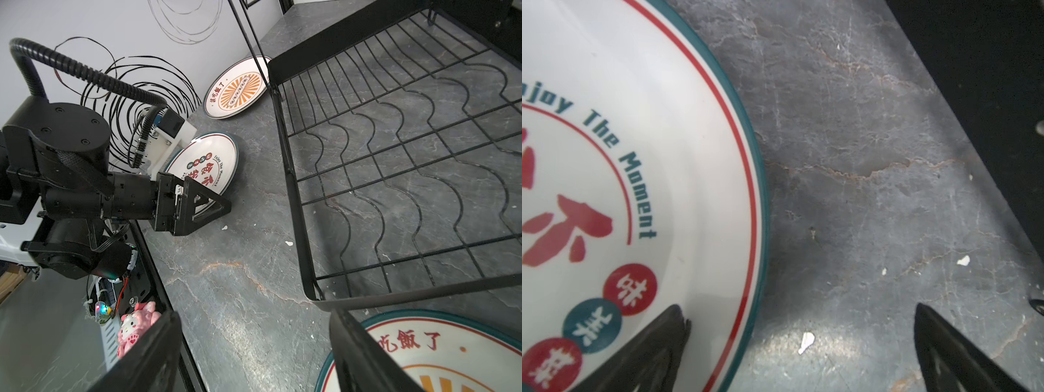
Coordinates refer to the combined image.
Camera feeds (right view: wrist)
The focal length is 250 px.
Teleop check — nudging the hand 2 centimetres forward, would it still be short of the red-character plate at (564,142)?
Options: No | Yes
Yes
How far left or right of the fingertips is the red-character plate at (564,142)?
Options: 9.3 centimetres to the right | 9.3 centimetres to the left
9.3 centimetres to the left
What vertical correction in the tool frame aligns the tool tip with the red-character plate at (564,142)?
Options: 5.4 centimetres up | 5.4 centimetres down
5.4 centimetres up
